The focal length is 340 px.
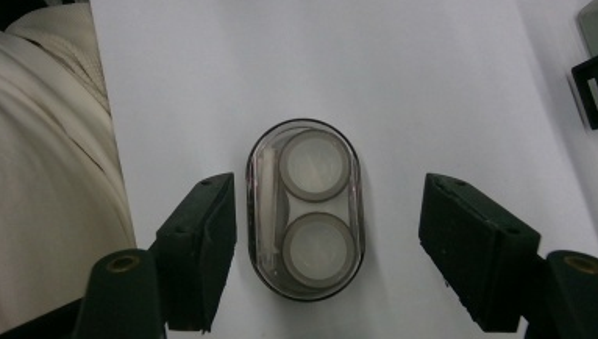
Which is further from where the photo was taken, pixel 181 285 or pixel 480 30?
pixel 480 30

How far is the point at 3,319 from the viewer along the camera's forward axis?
0.450 feet

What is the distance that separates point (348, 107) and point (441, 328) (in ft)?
0.312

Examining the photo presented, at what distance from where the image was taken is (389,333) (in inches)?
5.11

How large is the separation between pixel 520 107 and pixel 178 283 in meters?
0.145

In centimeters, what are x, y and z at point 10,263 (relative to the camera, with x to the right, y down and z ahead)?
(-12.4, 4.0, 14.4)

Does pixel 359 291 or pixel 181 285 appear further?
pixel 359 291

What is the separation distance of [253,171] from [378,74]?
0.067 m

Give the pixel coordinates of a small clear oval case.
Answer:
[305, 208]

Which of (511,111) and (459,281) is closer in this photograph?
(459,281)

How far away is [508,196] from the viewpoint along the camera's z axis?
13.6 cm

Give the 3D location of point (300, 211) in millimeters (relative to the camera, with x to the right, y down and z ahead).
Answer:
(1, 15, 124)

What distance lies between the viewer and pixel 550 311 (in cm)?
5.8

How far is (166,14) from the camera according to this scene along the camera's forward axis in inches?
5.92

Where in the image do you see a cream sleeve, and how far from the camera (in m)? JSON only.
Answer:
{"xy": [39, 169], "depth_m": 0.175}

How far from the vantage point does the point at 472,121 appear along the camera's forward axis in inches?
5.51

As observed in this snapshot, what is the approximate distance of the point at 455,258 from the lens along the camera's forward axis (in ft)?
0.274

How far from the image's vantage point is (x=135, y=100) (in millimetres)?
146

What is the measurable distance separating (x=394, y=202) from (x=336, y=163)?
3.2 centimetres
